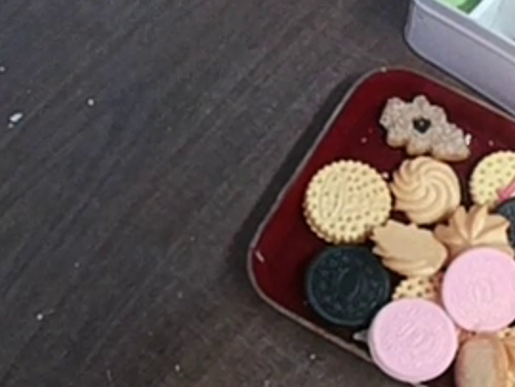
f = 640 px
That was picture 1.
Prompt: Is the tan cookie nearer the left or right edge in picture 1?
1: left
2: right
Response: 2

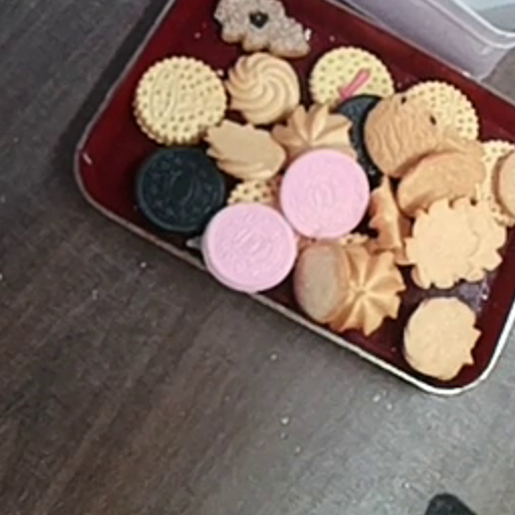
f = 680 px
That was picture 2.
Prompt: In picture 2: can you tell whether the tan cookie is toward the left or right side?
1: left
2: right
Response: 1

